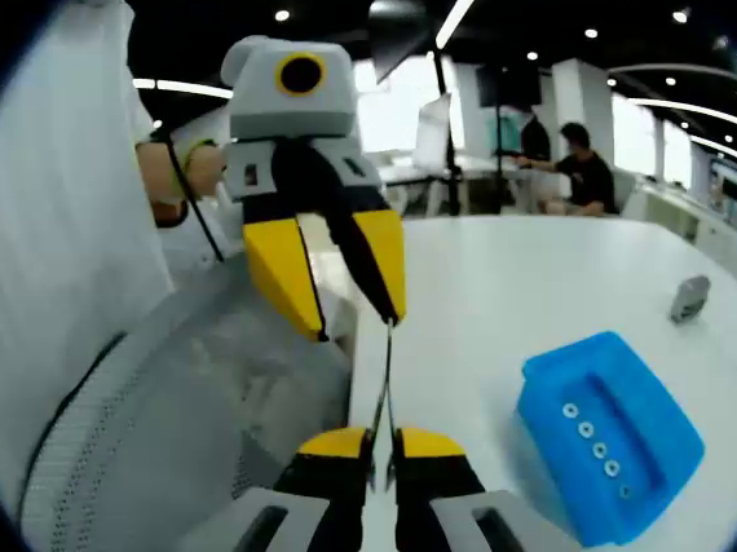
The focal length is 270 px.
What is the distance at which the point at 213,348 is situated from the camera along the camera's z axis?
181mm

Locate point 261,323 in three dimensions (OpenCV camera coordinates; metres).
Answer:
(-0.091, 0.040, 0.219)

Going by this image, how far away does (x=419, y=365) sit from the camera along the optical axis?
0.879ft

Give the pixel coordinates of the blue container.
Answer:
[670, 435]

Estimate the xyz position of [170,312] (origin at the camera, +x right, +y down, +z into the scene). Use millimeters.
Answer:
(-145, 24, 161)

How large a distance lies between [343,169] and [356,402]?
19.8 centimetres

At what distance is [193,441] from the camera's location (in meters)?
0.139

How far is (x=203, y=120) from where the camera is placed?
359.9cm

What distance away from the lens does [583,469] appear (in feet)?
0.320

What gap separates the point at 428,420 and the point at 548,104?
15.480 ft

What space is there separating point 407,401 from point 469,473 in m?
0.177

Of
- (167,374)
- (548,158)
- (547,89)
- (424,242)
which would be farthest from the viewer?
(547,89)

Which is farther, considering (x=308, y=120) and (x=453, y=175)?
(x=453, y=175)

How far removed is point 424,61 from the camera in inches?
121.70

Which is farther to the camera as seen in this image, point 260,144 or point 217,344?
point 217,344

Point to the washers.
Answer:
(600, 450)

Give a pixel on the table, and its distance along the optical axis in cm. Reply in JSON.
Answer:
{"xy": [544, 286], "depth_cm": 36.4}

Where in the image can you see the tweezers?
[384,384]

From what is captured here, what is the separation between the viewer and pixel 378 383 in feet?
0.832

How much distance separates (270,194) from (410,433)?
0.116 meters

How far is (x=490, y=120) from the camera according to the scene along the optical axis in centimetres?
151.3
